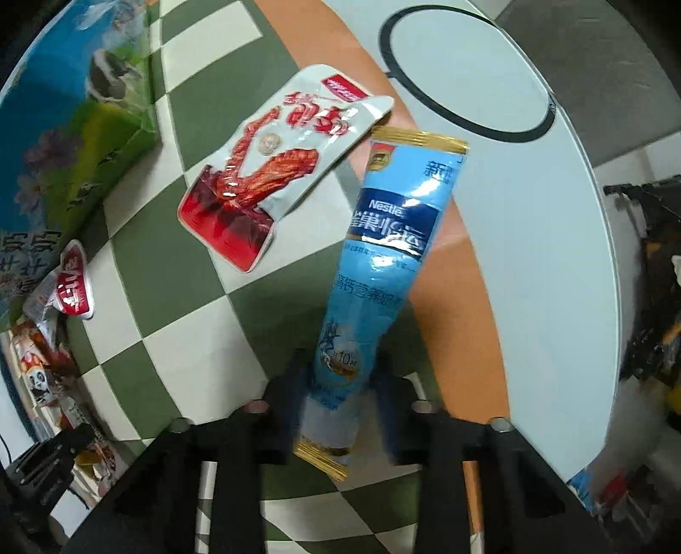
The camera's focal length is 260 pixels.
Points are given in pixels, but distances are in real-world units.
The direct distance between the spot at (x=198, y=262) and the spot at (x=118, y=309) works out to 0.088 m.
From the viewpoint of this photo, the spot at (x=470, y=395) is 0.138 m away.
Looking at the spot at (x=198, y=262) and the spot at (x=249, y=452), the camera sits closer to the spot at (x=249, y=452).
